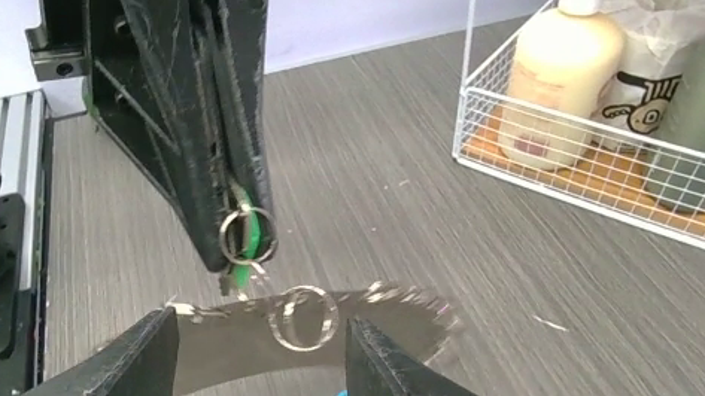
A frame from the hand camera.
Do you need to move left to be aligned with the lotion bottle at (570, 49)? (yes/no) No
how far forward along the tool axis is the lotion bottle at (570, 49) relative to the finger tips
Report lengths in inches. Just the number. 12.5
